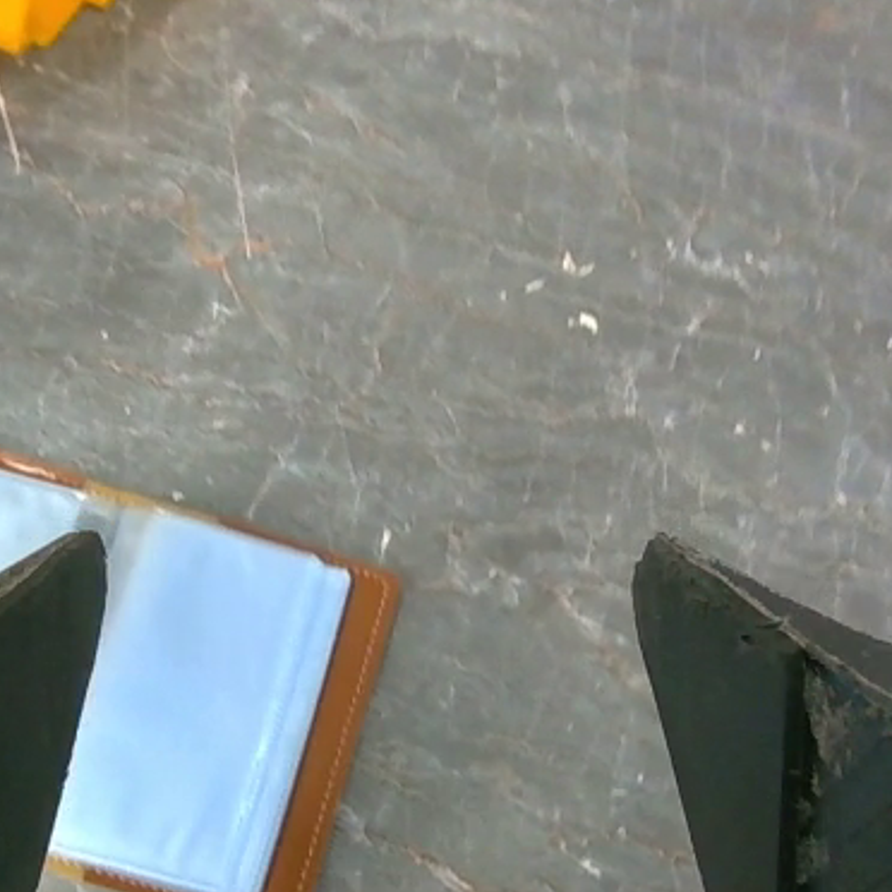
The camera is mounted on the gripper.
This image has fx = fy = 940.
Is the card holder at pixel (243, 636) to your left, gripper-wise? Yes
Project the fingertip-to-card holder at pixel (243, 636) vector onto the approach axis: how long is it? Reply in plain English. Only counting the approach direction, the card holder at pixel (243, 636) is forward of the fingertip plane by 46 millimetres.
